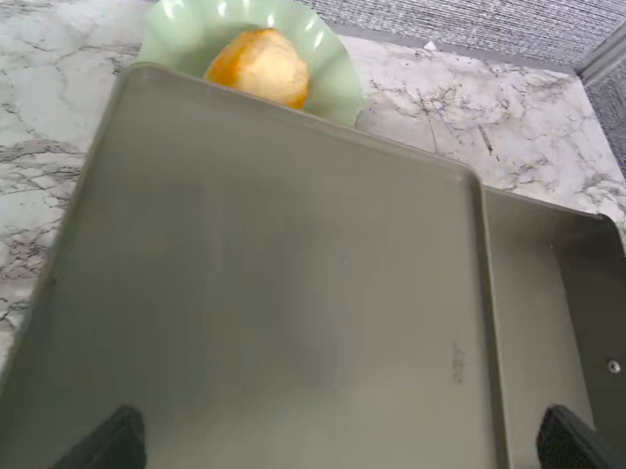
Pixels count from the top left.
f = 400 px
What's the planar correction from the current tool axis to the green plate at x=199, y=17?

To center the green plate at x=199, y=17 on the tool axis, the gripper moves 13.6 cm left and 5.3 cm up.

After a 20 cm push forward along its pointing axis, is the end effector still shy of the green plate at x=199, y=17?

yes

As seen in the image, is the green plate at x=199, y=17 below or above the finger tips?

In the image, the green plate at x=199, y=17 is above the finger tips.

